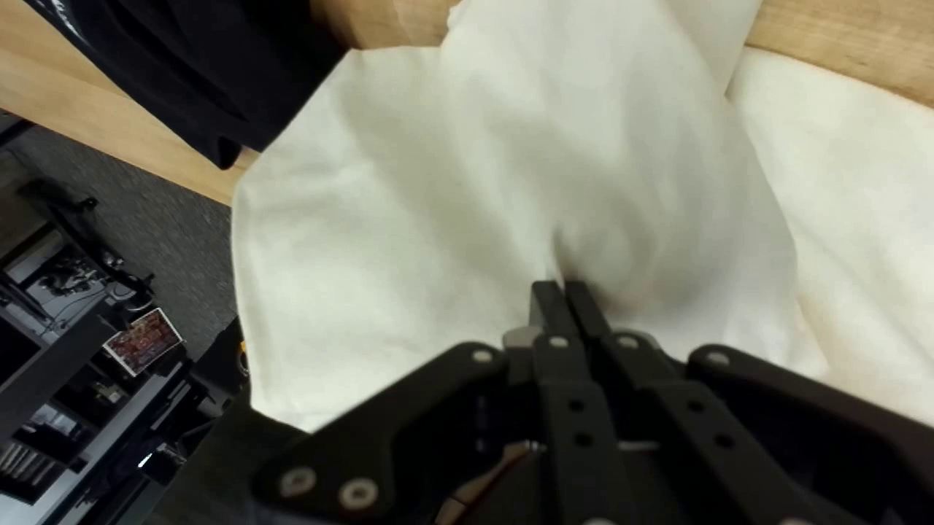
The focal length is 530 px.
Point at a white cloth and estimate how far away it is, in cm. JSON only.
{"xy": [514, 157], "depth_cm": 18.3}
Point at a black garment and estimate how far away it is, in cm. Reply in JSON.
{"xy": [222, 63], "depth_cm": 25.7}
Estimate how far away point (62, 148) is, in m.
3.295
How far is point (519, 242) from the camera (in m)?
0.179
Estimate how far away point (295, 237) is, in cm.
19.7
